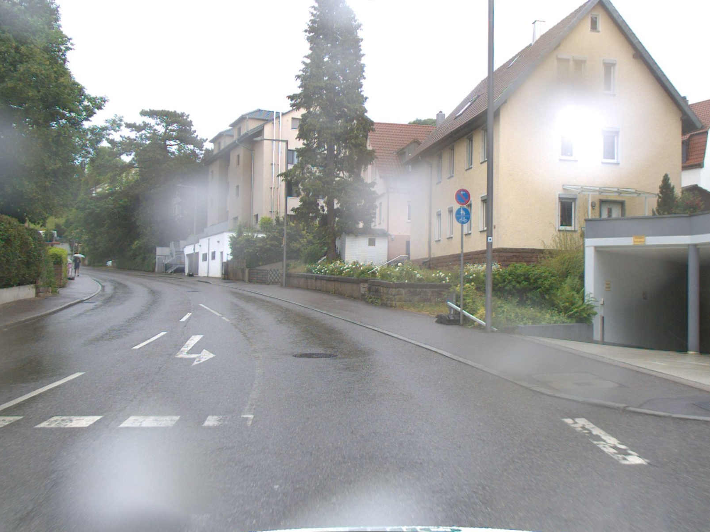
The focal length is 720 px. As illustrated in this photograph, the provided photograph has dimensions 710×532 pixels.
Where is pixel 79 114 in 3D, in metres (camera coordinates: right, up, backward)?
(-10.54, 5.53, -27.57)

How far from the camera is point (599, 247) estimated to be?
18.6m

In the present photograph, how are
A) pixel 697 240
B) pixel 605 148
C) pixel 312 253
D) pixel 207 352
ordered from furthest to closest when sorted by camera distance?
pixel 312 253, pixel 605 148, pixel 697 240, pixel 207 352

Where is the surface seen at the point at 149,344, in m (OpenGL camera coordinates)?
(-4.12, -1.50, -14.48)

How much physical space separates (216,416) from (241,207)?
6032 cm

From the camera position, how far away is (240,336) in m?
16.0

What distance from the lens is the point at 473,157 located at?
32.7m

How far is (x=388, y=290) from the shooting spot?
2507 cm

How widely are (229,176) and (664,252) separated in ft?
199

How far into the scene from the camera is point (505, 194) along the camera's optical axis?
29714 millimetres

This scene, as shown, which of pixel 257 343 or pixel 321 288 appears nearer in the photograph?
pixel 257 343

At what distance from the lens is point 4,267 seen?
2120 centimetres

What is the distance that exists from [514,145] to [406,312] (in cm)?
1046

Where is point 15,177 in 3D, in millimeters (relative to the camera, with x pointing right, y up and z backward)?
(-11750, 2943, -25001)

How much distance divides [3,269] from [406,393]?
16.9 meters

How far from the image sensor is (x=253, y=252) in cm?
5064

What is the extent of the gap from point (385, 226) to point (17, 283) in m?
28.7

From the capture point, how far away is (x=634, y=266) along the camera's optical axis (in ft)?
68.5

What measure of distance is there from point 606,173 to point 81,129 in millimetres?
23512

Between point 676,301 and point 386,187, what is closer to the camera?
point 676,301

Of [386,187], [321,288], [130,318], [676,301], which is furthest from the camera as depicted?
[386,187]

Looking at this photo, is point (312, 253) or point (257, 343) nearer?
point (257, 343)

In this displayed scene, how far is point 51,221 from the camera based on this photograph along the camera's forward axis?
28211 mm
